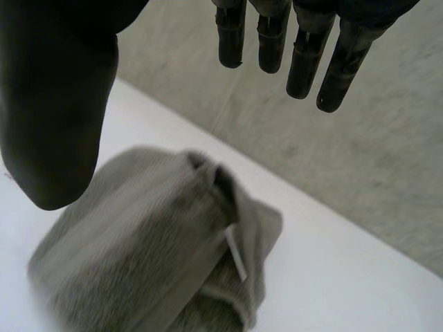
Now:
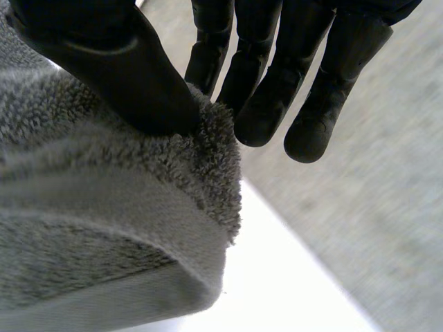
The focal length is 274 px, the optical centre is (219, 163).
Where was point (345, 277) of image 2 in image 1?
[338, 203]
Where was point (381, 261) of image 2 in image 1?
[364, 181]
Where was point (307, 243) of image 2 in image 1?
[299, 185]
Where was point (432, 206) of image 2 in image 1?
[395, 120]
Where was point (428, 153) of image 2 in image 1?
[380, 74]
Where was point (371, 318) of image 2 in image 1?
[367, 230]
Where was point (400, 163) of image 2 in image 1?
[359, 90]
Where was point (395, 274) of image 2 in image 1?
[378, 187]
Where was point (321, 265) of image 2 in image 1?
[315, 199]
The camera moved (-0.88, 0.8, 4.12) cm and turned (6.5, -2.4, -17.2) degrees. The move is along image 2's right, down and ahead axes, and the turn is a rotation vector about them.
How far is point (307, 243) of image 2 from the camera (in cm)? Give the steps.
In image 1: (299, 185)
Lens distortion: small
Without the rotation = (299, 185) rotated by (-6.5, 2.4, 17.2) degrees = (298, 242)
Shift in x = 298 - 307 = -9 px, too small to triangulate
Depth ~ 61.1 cm
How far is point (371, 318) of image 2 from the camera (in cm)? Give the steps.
In image 1: (367, 230)
Lens distortion: small
Without the rotation = (367, 230) rotated by (-6.5, 2.4, 17.2) degrees = (356, 312)
Shift in x = 356 - 371 = -15 px
Pixels from centre = 356 - 219 = 137 px
Depth = (focal length * move right - pixels from centre * move ahead) / shift = (274 * (-0.88) - 137 * 4.12) / (-15) = (-241.12 - 564.44) / (-15) = -805.56 / (-15) = 53.7 cm
